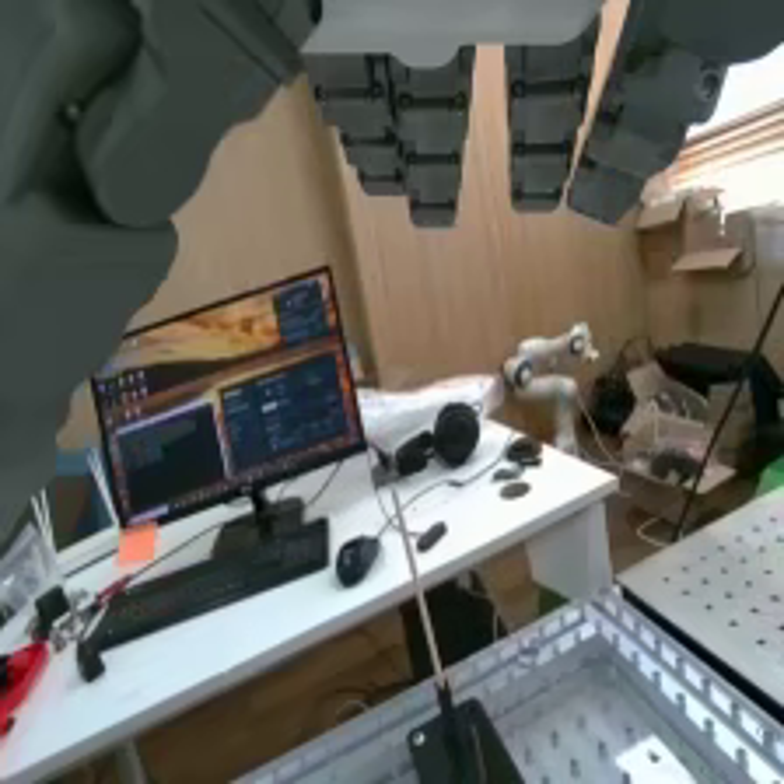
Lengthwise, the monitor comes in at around fifty-four centimetres.
